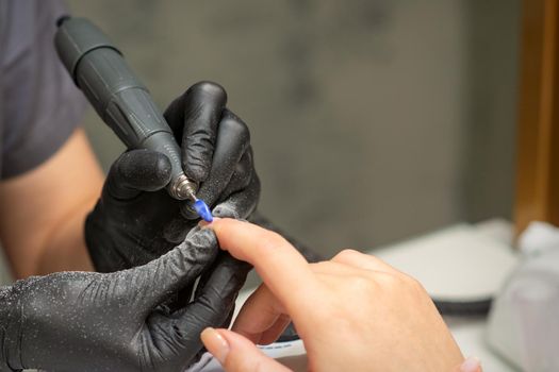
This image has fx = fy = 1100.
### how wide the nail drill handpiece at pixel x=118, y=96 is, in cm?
Somewhere near 3cm.

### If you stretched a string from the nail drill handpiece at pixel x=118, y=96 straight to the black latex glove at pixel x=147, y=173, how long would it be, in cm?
My estimate is 6cm.

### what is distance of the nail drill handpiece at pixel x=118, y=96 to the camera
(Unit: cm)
Around 65cm.

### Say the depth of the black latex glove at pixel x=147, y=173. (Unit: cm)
About 62cm from the camera.

